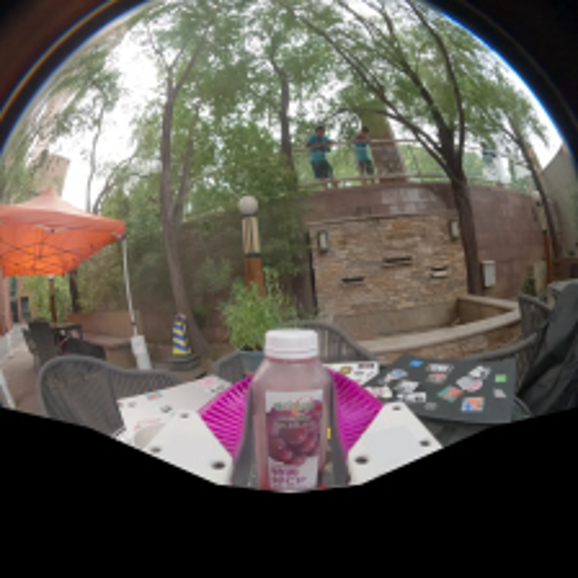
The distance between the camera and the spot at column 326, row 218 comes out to 3.1 metres.
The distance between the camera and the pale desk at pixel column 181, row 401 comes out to 0.4 metres.
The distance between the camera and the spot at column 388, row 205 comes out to 3.0 metres.
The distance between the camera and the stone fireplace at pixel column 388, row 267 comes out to 3.1 metres.
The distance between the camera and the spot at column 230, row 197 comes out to 2.8 metres.
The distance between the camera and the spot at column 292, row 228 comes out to 2.7 metres.
